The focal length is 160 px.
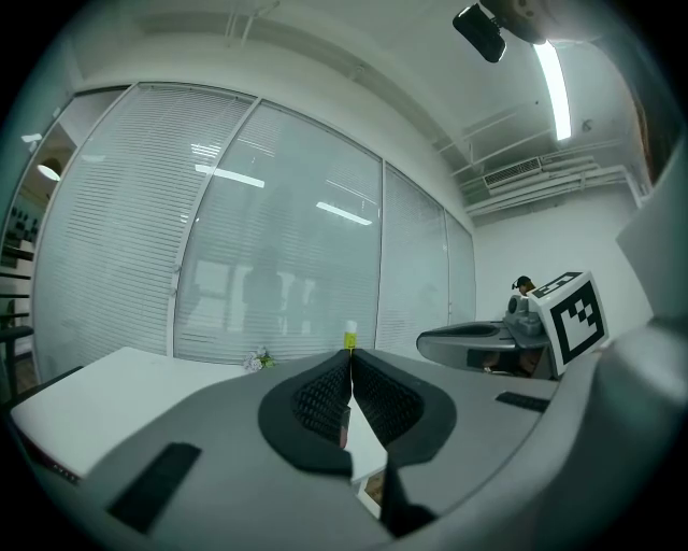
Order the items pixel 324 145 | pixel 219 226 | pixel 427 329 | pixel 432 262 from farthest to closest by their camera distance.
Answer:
pixel 432 262, pixel 427 329, pixel 324 145, pixel 219 226

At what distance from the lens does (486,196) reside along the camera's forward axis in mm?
2161

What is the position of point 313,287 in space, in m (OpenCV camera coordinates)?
(-0.166, 0.074, 0.824)

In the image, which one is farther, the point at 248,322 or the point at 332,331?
the point at 332,331

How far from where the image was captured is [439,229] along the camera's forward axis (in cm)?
164.6

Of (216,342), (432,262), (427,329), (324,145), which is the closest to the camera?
(216,342)

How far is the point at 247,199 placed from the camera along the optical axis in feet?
2.237

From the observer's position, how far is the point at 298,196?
0.823 meters

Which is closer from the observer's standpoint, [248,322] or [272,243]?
[248,322]

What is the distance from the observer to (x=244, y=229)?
0.669 meters

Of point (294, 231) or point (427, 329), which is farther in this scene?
point (427, 329)

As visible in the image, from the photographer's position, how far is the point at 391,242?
1.173 metres

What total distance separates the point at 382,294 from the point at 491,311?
2.255 metres

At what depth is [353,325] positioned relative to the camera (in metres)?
0.789

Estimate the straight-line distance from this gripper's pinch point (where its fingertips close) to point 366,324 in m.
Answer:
0.913

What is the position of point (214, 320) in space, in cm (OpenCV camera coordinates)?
(-55.6, 19.8, 56.6)

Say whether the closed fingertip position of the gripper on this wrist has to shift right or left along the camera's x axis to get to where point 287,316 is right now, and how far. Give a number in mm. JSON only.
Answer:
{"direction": "left", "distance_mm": 286}

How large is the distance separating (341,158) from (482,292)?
272.5 centimetres

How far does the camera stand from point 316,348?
79.8cm

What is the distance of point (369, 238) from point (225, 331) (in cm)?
96.0

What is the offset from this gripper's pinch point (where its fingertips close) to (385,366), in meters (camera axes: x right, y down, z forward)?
(0.014, -0.002, -0.029)

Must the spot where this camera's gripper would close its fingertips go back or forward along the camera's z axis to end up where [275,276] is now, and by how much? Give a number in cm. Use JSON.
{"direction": "forward", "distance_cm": 62.1}

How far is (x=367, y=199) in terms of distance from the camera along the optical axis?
1.091 metres

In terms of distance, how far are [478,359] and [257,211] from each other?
2.930ft

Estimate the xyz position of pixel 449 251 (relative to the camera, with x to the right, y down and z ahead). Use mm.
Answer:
(1245, -267, 1739)

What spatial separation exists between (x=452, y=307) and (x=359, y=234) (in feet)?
4.679

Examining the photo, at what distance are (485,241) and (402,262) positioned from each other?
2.261 meters
